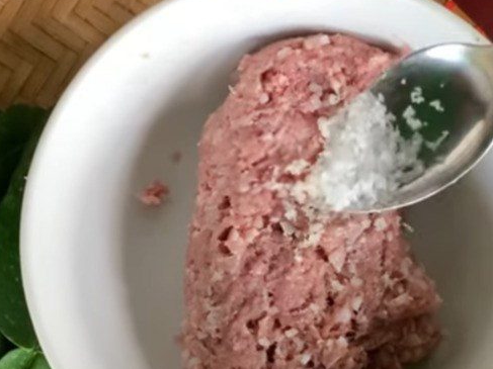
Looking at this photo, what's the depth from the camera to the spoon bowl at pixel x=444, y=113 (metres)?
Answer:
Around 0.440 m.
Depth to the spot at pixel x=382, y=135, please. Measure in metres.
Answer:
Around 0.445 m.
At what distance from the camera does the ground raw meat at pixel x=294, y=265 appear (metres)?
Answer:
Around 0.445 m.
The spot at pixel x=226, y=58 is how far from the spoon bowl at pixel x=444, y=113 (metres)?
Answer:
Around 0.071 m.
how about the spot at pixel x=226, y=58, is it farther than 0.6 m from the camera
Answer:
No.
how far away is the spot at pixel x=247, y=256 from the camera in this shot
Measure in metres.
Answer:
Around 0.450 m.
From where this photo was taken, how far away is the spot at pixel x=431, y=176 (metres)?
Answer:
Around 0.447 m.
